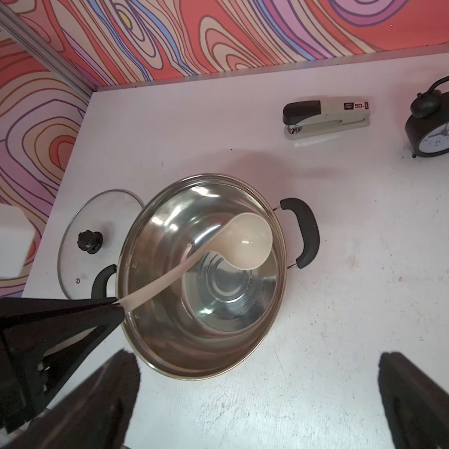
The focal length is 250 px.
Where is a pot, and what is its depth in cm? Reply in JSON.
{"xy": [201, 326], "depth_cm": 43.3}
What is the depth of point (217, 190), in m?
0.401
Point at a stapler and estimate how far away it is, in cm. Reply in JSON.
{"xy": [313, 117], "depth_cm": 44.1}
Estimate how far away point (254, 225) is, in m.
0.349
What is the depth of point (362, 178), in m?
0.432
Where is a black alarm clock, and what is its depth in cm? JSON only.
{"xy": [445, 122], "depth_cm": 33.7}
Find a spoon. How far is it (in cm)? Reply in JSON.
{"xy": [241, 240], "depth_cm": 35.2}
